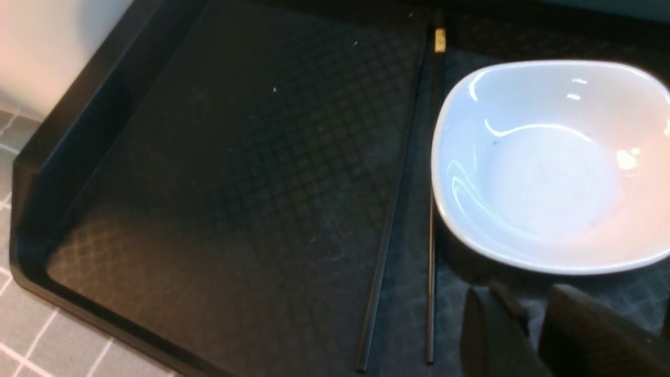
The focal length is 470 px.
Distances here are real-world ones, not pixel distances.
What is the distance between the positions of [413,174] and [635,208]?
0.391ft

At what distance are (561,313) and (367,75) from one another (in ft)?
0.869

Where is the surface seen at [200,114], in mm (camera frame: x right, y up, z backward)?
(-110, 62, -362)

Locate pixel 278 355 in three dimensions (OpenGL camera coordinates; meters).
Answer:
(-0.036, -0.087, -0.262)

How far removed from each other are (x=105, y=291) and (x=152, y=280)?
0.108ft

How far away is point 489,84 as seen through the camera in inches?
10.18

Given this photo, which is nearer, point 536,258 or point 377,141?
point 536,258

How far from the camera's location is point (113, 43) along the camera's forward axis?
359mm

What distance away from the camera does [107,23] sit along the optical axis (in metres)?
0.360

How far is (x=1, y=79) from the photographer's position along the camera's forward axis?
0.353m

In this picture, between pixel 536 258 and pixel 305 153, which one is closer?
pixel 536 258

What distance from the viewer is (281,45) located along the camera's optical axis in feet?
1.219

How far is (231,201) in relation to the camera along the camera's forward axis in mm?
321

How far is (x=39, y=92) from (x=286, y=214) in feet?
0.708

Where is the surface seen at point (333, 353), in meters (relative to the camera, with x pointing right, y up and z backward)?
(-0.006, -0.083, -0.254)

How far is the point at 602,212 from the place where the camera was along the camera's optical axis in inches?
9.66

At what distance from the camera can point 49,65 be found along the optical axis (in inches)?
13.74

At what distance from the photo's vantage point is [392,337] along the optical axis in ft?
0.816

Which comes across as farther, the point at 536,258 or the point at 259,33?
the point at 259,33

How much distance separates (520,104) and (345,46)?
0.477 ft

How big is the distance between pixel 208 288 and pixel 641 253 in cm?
23.6
